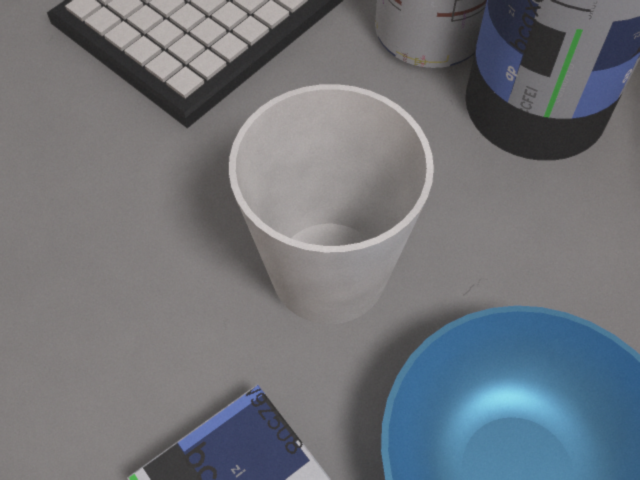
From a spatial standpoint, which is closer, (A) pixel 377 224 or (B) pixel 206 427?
(B) pixel 206 427

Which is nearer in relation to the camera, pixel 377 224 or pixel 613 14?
pixel 613 14

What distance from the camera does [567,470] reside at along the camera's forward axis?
38.6cm

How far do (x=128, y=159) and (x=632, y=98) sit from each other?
312 mm

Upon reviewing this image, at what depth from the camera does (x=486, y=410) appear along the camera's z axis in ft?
1.31

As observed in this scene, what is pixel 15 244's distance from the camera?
453 millimetres

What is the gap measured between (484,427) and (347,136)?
0.517 ft

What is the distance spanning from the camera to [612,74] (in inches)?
16.55

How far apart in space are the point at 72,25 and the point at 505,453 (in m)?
0.37

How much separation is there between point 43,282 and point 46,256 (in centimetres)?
1.6

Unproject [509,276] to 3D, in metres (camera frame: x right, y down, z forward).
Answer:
(0.103, 0.020, 0.442)

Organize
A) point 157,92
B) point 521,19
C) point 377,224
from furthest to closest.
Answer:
point 157,92 > point 377,224 > point 521,19

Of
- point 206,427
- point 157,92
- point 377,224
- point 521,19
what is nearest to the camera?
point 206,427

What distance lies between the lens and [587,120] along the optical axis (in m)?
0.45

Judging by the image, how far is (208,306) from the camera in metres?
0.43

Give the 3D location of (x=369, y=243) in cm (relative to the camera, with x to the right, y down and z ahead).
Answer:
(2.0, 0.1, 33.5)

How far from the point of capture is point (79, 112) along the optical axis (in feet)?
1.64

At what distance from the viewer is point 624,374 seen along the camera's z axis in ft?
1.24

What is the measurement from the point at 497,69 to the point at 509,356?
0.16m

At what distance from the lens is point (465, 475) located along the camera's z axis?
38.5 centimetres

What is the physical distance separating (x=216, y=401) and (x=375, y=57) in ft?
0.81

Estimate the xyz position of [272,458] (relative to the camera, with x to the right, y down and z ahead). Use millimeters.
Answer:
(-22, 99, 369)
